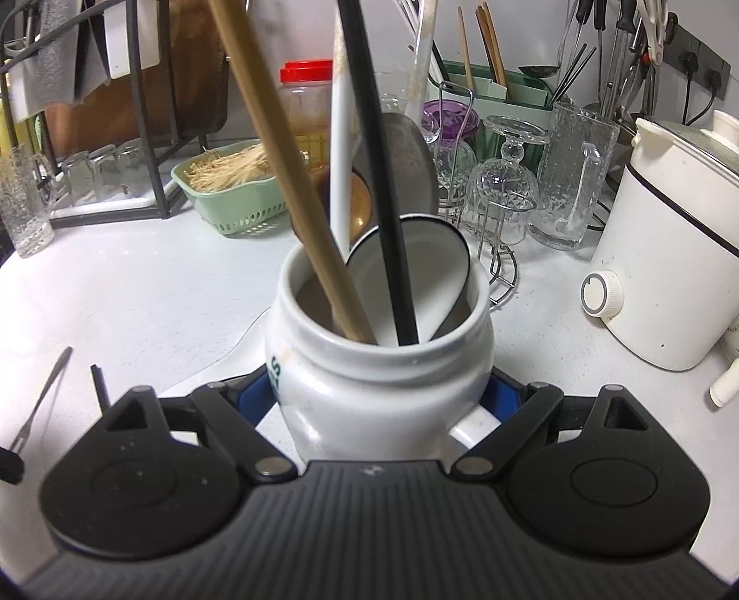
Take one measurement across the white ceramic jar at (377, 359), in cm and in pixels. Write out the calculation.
True span ≈ 6.9 cm
Opposite edges: (266, 350), (491, 369)
Span in pixels = √((491 − 266)² + (369 − 350)²) = 226 px
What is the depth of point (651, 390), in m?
0.207
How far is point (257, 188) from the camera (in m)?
0.311
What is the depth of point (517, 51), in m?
0.373
